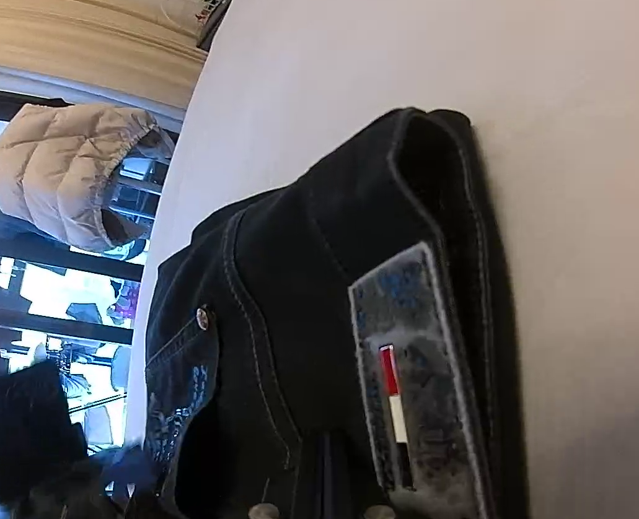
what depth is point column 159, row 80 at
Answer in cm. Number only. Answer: 147.6
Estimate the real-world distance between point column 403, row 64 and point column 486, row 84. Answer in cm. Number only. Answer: 5.6
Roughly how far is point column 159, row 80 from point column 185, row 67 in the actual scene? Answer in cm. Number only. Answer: 14.3
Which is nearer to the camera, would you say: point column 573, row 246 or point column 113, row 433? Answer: point column 573, row 246
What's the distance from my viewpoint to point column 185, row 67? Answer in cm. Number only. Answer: 154.6
